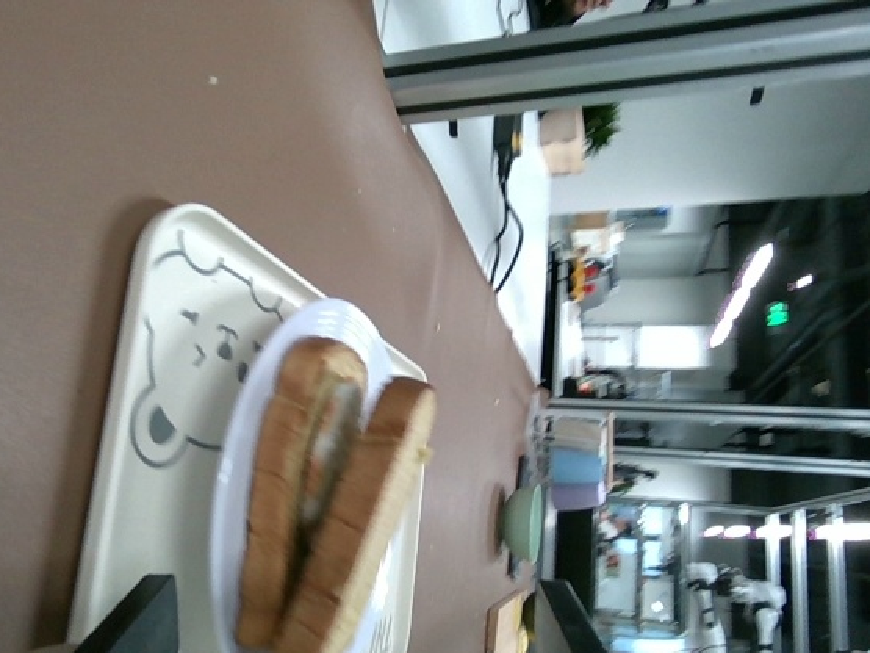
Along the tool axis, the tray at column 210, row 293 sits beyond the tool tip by 12.7 centimetres.
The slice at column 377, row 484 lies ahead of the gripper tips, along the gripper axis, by 8.7 centimetres.
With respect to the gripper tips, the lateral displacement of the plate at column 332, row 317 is 2.4 centimetres left.
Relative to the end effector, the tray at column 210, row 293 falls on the left.
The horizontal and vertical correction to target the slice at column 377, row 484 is 0.2 centimetres right and 1.3 centimetres up.
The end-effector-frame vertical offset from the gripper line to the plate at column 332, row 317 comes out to 8.3 centimetres up.
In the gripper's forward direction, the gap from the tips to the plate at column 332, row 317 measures 16.2 centimetres.
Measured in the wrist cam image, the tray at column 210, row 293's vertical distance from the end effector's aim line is 9.3 centimetres up.
